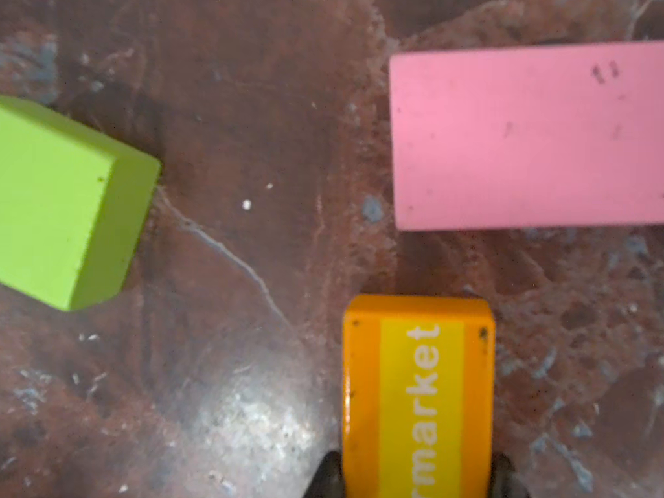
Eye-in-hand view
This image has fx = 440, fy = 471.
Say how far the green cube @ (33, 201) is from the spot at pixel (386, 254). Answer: 6.7 cm
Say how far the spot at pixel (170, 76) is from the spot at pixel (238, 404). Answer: 6.9 cm
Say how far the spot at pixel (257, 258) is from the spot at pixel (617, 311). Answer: 7.8 cm
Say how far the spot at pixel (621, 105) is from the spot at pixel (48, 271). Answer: 10.8 cm
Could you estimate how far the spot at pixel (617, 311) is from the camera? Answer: 8.4 cm
